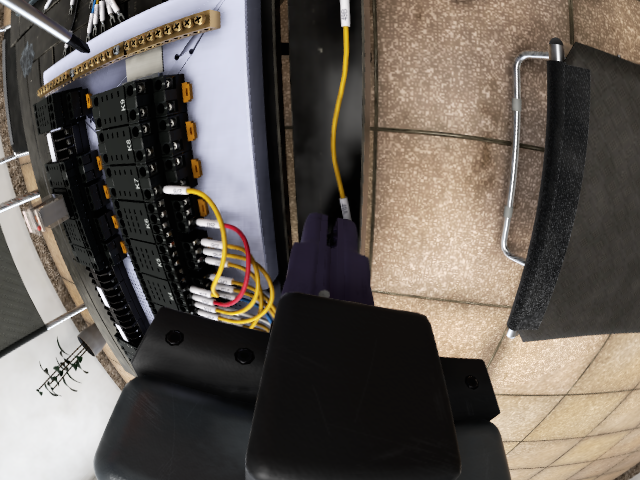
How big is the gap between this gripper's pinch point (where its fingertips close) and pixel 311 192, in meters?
0.029

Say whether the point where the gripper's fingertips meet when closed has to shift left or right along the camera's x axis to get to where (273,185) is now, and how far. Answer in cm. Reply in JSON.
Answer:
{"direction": "left", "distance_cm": 3.1}

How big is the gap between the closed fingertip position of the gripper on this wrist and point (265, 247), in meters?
0.041

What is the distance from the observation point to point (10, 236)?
1.100 meters

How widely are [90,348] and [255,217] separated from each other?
205.0 cm

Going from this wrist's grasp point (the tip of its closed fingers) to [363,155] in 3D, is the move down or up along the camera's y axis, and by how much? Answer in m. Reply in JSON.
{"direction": "up", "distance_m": 0.043}

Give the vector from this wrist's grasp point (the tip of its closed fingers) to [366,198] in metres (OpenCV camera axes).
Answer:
(0.024, -0.024, 0.019)

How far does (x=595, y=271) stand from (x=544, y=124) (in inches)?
12.82

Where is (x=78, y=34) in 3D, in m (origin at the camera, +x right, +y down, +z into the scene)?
(-0.209, -0.178, 0.154)

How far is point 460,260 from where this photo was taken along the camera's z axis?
63.5 cm

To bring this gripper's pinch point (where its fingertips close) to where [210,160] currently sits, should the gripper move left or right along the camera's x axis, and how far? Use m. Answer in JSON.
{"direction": "left", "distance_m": 0.065}

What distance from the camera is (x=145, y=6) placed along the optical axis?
0.133m

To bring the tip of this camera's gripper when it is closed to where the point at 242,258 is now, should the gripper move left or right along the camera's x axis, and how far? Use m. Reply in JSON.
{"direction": "left", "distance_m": 0.048}

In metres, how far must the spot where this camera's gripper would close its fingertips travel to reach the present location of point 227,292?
0.082

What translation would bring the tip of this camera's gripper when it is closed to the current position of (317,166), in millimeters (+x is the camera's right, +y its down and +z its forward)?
(-5, -39, 1)

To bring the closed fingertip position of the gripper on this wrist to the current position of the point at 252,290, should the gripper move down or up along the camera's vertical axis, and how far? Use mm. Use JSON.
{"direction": "down", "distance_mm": 32}

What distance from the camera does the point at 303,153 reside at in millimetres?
158

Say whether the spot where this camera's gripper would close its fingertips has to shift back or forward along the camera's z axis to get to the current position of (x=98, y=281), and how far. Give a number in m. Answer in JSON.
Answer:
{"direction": "forward", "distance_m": 0.064}

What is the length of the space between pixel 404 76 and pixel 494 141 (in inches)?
8.47

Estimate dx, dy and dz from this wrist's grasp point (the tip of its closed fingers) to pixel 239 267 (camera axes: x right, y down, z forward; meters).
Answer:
(-0.052, 0.017, 0.016)
